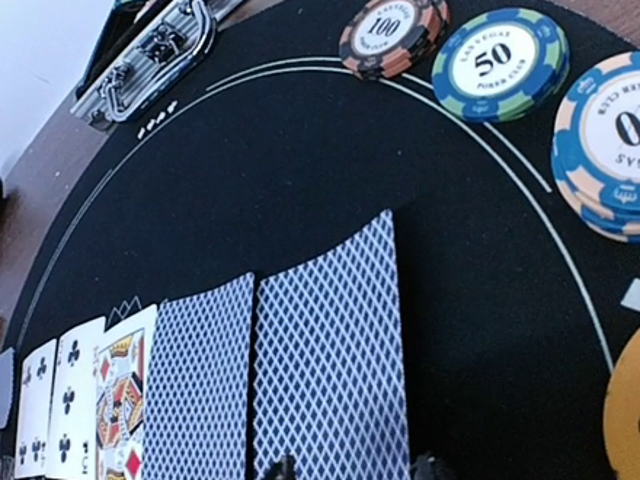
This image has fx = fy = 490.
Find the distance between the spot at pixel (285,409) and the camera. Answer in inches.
Its depth is about 5.4 inches.
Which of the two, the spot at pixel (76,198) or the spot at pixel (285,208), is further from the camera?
The spot at pixel (76,198) is further away.
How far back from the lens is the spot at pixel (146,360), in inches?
Depth: 7.7 inches.
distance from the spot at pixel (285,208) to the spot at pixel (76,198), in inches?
That's roughly 9.5 inches.
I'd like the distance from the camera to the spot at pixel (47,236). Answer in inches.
It's about 14.2 inches away.
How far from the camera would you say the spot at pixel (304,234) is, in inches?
6.4 inches, roughly.
